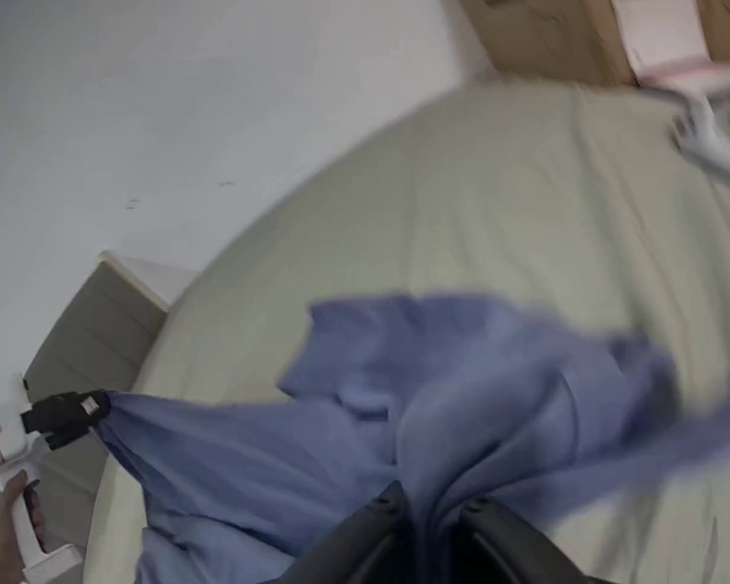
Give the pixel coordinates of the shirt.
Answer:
(475, 399)

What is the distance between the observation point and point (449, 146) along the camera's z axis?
0.539 meters

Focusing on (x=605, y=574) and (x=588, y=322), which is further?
(x=588, y=322)

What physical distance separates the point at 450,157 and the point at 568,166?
0.708 ft

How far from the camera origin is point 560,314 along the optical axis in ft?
0.665

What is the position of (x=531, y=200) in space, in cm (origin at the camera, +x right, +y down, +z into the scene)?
(16.2, -9.7, 30.8)

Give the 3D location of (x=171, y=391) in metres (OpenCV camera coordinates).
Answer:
(-0.390, 0.178, 0.590)

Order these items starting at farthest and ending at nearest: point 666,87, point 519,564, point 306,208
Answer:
point 306,208 → point 666,87 → point 519,564

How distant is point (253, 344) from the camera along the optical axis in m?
0.462

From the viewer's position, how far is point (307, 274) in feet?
1.640

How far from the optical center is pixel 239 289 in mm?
693

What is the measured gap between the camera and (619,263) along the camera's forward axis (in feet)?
0.650

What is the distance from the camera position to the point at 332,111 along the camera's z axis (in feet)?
3.202

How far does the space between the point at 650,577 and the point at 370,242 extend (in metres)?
0.433

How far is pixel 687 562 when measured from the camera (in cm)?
6.6

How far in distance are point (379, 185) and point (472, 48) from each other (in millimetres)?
696

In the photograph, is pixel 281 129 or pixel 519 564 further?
pixel 281 129

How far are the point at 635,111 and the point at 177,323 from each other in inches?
46.15
